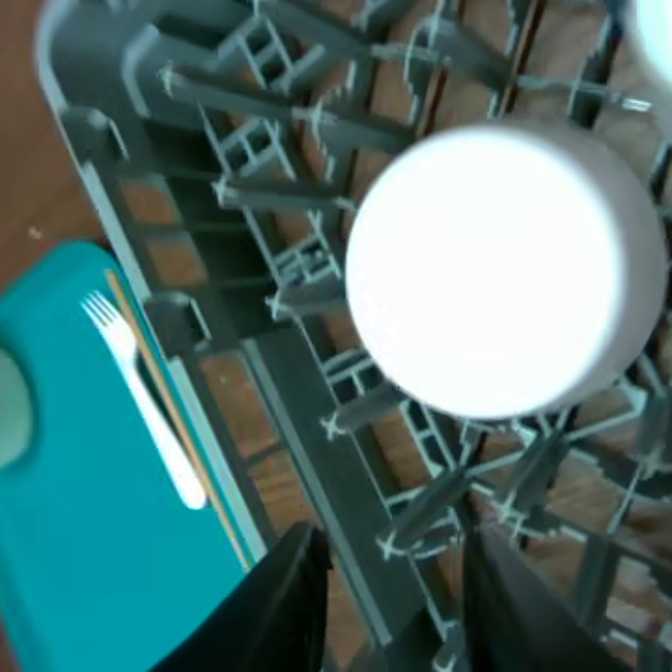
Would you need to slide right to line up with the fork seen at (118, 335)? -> no
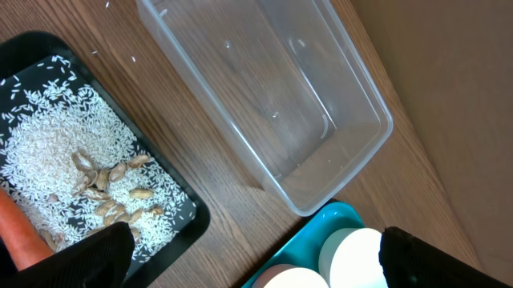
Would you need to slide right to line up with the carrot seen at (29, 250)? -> no
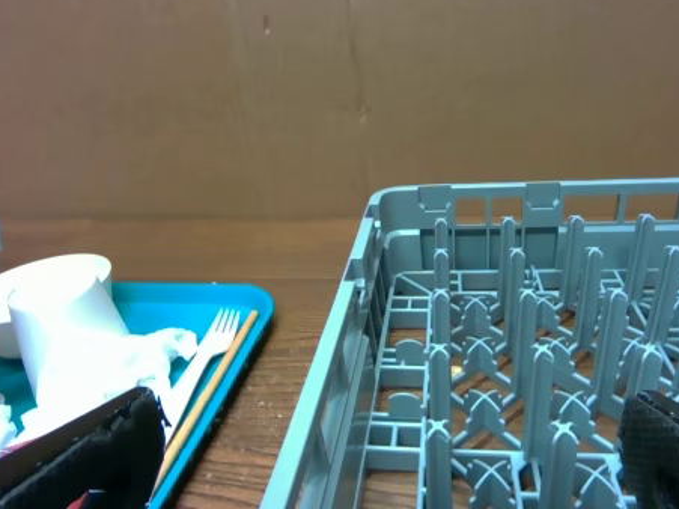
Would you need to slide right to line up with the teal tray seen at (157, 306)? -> no
